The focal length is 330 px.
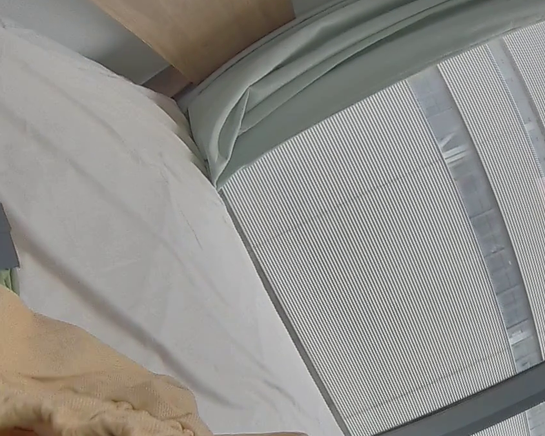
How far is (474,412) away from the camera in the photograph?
106.1 cm

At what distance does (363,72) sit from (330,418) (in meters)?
1.183

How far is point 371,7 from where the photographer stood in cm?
96.6

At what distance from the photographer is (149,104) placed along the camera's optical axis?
90.6cm

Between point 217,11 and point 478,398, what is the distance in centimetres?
166.5

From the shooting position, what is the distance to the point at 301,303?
121.4 centimetres

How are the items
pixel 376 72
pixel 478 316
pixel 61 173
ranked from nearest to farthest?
1. pixel 61 173
2. pixel 376 72
3. pixel 478 316

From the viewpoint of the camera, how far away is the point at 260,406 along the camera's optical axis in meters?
0.639

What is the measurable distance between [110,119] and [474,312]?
133.4 centimetres

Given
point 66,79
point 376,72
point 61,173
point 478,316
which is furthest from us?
point 478,316

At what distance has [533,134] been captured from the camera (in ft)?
3.559

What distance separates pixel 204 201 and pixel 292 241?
0.373m

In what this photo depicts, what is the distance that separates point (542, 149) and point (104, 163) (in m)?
1.417

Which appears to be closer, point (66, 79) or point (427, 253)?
point (66, 79)

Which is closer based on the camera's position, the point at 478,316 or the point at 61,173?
the point at 61,173

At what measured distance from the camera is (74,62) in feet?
2.105

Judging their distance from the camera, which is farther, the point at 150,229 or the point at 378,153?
the point at 378,153

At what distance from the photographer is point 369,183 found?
3.828 feet

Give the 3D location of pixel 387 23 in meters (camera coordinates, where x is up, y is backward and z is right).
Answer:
(0.613, -0.967, 0.325)

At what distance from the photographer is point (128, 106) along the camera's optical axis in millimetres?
781

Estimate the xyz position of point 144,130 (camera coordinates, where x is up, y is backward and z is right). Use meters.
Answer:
(0.217, -0.808, -0.305)

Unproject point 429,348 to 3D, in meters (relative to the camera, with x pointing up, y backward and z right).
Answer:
(-0.495, -1.163, 0.622)

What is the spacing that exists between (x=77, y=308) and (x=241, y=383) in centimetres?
38.1
